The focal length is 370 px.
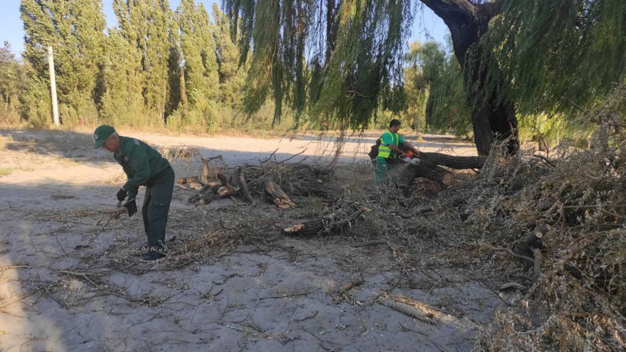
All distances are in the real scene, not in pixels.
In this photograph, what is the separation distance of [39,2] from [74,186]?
58.3ft

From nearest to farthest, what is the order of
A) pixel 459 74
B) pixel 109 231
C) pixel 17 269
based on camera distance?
pixel 17 269, pixel 109 231, pixel 459 74

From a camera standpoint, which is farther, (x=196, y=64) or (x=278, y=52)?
(x=196, y=64)

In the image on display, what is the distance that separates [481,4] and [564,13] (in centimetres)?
198

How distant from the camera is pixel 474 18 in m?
6.56

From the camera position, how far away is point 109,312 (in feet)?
9.80

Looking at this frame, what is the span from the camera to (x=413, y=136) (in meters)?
12.1

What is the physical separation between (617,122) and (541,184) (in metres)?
0.79

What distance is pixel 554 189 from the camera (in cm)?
336

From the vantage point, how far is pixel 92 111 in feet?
67.2

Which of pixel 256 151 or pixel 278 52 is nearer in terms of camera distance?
pixel 278 52

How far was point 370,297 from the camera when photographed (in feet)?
10.4

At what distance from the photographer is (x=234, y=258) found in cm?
401

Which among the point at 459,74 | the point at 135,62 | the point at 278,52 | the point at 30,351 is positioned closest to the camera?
the point at 30,351

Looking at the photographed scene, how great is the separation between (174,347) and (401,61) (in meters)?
5.69

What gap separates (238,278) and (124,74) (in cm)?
2124

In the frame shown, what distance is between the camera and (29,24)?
18859mm

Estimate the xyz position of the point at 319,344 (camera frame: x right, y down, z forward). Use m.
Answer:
(0.05, 1.21, 2.61)

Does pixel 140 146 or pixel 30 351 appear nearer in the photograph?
pixel 30 351

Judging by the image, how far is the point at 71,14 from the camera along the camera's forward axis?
773 inches

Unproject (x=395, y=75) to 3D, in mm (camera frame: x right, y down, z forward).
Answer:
(1488, -1825, 6625)

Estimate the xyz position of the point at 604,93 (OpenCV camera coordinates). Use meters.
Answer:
(4.00, -1.13, 5.02)

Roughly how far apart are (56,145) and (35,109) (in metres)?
9.61
